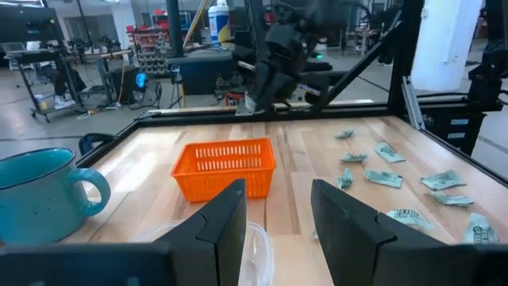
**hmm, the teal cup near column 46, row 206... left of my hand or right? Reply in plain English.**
I'd say left.

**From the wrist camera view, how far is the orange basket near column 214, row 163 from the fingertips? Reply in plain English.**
Something like 37.0cm.

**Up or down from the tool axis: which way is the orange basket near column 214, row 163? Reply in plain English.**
Move the gripper down.

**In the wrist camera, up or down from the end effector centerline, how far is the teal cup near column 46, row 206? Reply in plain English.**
Moving 12.1cm down aligns it.

